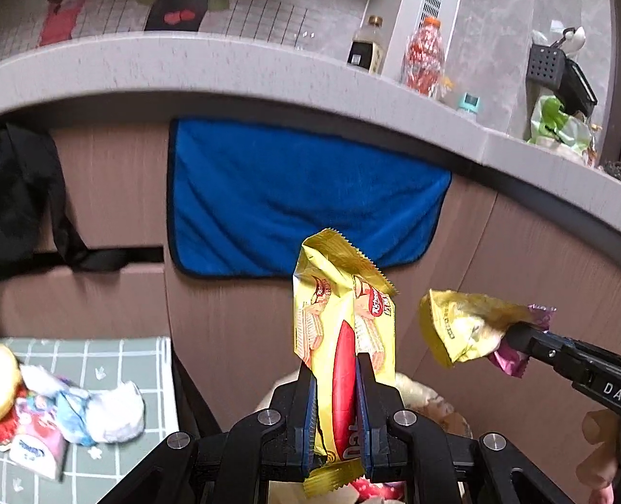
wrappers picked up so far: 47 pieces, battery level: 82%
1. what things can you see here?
a blue towel, yellow wrappers, black grippers, bottles on a counter, crumpled tissues and a checked mat
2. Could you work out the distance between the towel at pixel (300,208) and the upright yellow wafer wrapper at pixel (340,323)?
~228 millimetres
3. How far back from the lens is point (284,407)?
~80 millimetres
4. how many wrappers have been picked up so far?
47 pieces
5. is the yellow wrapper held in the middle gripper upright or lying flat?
it's upright
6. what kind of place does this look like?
it looks like a kitchen, with a curved counter above wood-look cabinet panels.
